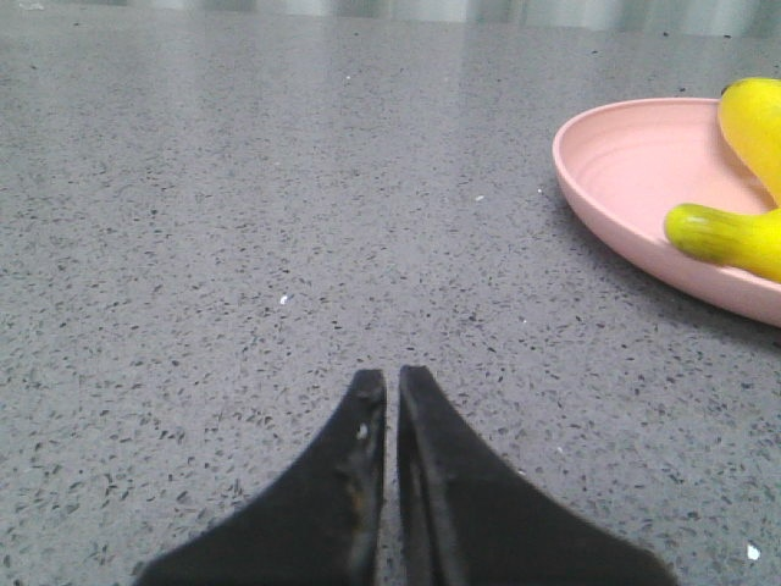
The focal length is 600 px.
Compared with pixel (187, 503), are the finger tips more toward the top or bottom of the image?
top
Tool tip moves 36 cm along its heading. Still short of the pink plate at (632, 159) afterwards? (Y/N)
N
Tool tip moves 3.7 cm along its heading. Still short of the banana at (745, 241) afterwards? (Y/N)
Y
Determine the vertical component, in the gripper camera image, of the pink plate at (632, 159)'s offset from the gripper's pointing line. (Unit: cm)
1.4 cm up
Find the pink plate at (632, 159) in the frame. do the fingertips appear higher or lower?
lower
